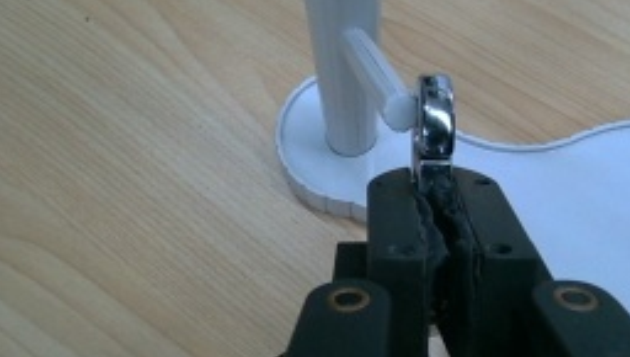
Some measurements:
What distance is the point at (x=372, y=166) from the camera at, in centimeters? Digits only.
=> 20.1
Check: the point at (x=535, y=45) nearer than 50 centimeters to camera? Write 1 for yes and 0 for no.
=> 1
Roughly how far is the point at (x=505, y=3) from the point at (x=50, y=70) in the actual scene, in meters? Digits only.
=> 0.205
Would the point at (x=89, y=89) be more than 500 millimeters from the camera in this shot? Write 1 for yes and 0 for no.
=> 0
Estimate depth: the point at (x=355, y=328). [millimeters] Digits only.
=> 67
